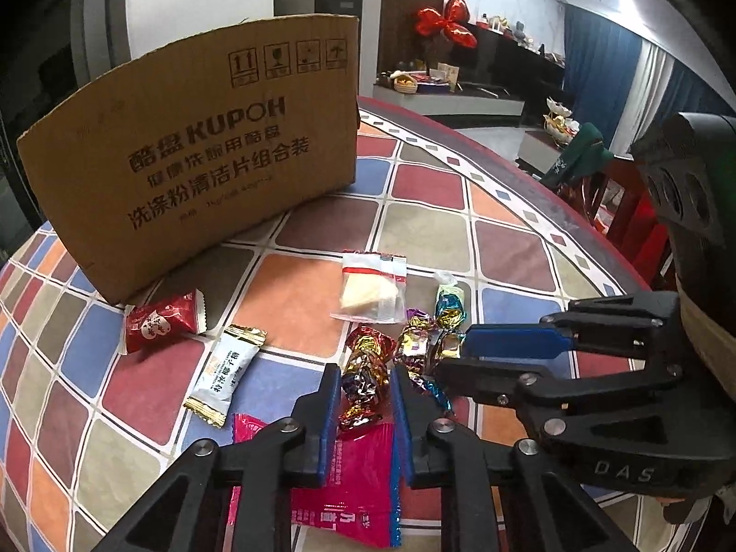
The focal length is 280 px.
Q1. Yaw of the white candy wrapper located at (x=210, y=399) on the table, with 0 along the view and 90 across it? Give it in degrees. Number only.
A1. 13

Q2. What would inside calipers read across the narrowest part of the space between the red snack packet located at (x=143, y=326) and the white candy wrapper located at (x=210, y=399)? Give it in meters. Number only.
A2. 0.015

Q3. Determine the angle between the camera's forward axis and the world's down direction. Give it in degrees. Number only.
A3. 40

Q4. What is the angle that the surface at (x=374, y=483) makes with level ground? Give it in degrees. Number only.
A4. 14

